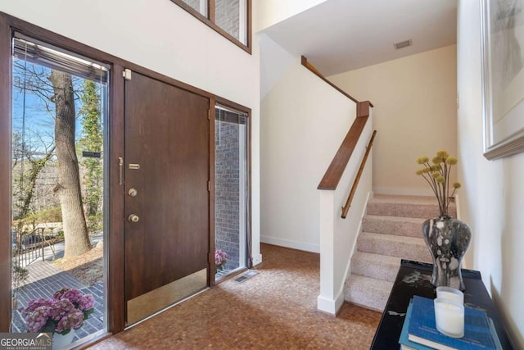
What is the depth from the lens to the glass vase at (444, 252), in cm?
114.6
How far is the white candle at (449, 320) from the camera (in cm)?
73.2
